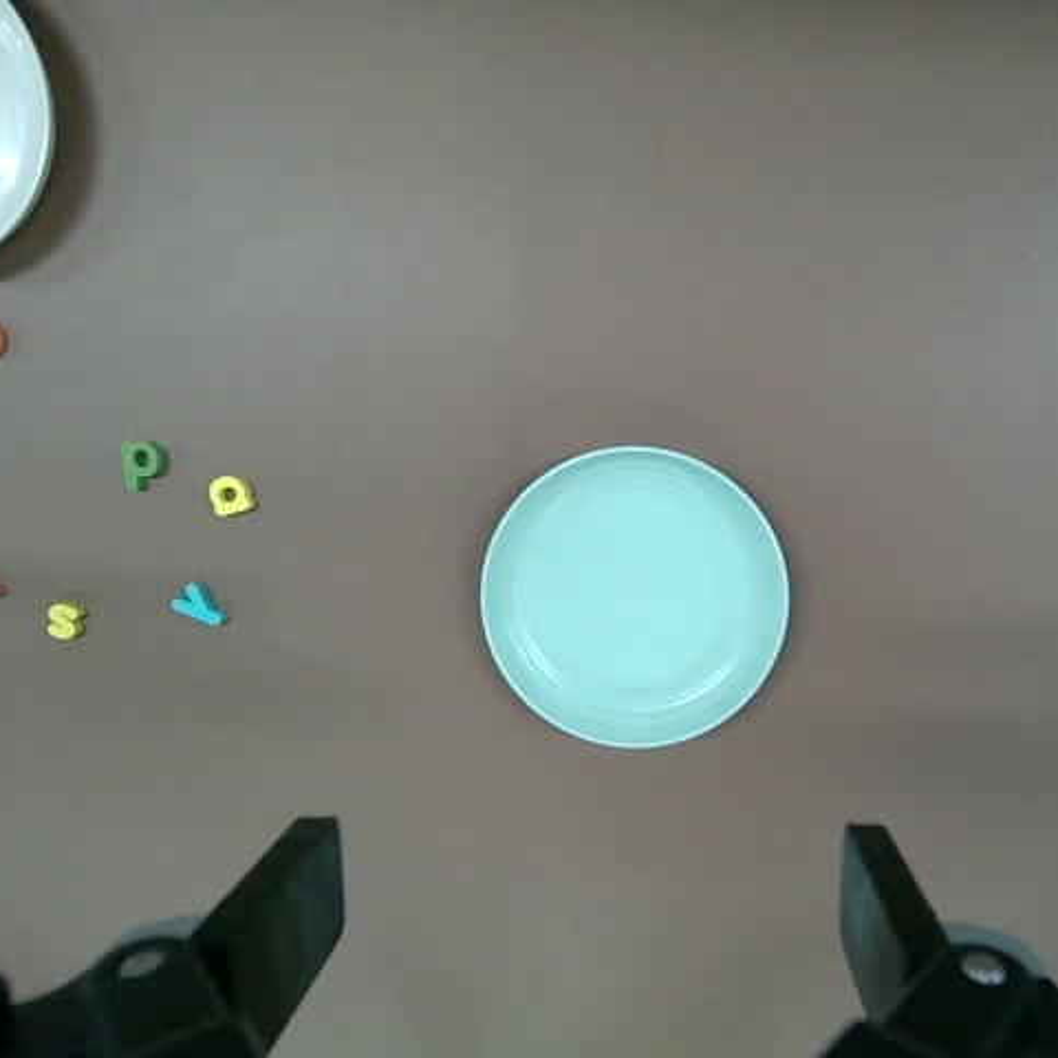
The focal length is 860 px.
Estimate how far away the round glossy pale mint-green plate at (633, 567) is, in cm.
55.6
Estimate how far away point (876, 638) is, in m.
0.57
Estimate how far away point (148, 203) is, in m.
0.54
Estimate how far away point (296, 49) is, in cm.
52.6
